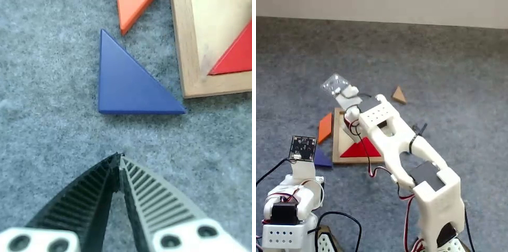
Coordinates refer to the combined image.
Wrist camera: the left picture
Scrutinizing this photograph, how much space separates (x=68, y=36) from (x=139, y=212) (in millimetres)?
108

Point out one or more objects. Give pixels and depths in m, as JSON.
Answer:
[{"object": "blue triangle", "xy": [128, 86], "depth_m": 0.128}]

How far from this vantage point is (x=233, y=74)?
0.125m

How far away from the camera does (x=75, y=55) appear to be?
0.461 ft

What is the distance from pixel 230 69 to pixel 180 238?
0.303 ft

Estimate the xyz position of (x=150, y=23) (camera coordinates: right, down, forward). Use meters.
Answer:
(0.015, -0.060, 0.139)

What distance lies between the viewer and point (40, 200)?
0.135 meters

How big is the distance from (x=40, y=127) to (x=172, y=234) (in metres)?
0.098

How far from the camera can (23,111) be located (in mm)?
140

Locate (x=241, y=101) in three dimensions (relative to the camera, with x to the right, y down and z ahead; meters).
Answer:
(0.065, -0.014, 0.132)

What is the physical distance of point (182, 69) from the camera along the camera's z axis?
127 millimetres

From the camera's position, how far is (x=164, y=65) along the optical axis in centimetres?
13.7

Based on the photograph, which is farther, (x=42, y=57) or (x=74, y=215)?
(x=42, y=57)

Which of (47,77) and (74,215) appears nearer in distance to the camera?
(74,215)

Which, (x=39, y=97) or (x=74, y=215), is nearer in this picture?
(x=74, y=215)

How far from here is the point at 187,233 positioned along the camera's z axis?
7.2 cm

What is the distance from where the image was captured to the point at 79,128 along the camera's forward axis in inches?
5.38

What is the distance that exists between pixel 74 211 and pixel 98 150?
50 millimetres
